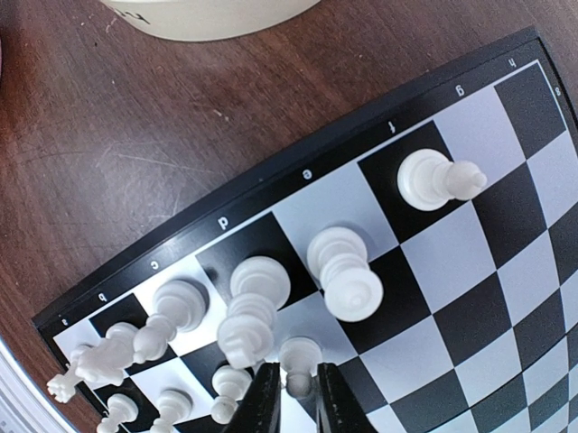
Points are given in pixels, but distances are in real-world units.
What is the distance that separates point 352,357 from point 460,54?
132 mm

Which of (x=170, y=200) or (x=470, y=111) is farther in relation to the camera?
(x=170, y=200)

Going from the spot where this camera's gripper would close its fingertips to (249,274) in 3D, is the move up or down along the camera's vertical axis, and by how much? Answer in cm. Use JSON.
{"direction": "up", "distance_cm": 3.6}

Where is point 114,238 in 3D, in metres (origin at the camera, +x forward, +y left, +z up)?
(0.119, 0.079, -0.011)

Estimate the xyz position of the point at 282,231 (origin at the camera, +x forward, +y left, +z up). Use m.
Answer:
(0.100, 0.004, -0.006)

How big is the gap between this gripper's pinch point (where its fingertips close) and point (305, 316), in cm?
2.2

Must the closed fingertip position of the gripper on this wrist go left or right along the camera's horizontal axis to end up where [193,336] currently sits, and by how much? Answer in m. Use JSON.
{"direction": "left", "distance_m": 0.040}

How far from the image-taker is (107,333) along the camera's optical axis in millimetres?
100

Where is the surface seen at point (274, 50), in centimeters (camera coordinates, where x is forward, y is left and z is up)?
(10.8, 0.8, 6.4)

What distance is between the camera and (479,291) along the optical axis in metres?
0.101

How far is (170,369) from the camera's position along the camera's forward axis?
10.9 cm

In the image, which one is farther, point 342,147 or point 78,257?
point 78,257

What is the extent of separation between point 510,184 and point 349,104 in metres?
0.070

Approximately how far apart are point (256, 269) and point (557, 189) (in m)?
0.126

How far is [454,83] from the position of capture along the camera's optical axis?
0.092 metres

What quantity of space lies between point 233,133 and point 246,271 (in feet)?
0.173

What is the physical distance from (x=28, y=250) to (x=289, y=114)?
0.501ft

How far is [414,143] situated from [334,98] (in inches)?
1.38

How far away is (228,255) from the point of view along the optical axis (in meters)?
0.101

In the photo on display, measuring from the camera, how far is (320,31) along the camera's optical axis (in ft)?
0.349

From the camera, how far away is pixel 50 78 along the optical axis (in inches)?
4.33

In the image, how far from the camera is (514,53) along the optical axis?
0.089 m

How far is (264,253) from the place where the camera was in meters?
0.101

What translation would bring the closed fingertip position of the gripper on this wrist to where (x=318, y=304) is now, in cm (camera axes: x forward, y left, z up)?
(1.1, -0.7, 2.3)
